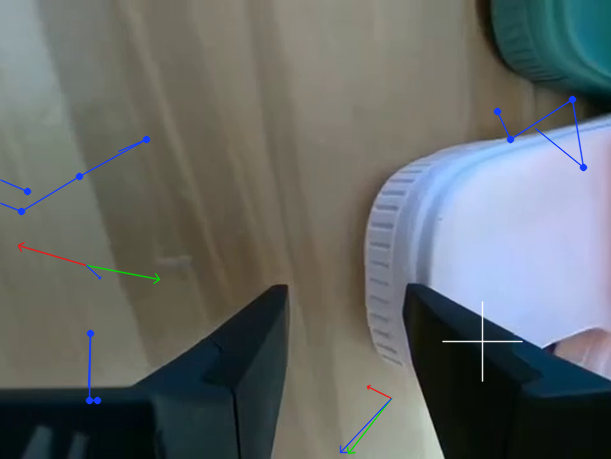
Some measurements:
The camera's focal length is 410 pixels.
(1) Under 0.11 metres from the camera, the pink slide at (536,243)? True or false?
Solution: False
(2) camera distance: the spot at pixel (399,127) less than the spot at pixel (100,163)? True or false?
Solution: False
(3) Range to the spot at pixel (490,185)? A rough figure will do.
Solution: 0.12 metres
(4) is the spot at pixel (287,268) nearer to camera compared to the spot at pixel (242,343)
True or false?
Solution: False
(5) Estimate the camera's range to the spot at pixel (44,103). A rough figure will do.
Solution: 0.08 metres
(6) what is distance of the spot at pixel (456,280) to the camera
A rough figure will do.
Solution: 0.12 metres
